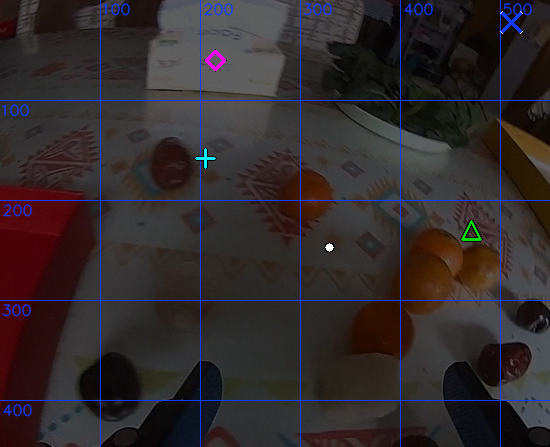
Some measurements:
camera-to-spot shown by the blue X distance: 2.273 metres
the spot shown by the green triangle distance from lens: 0.269 metres
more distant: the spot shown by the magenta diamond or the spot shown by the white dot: The spot shown by the magenta diamond
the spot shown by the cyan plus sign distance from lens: 0.260 metres
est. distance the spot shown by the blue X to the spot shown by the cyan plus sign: 3.552 metres
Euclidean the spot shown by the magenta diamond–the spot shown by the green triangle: 0.295 metres
